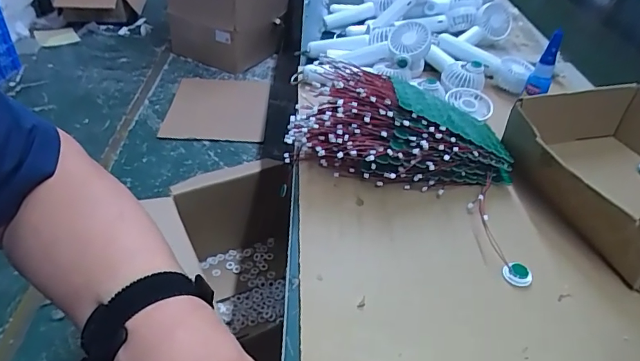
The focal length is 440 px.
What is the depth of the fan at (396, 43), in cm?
64.3
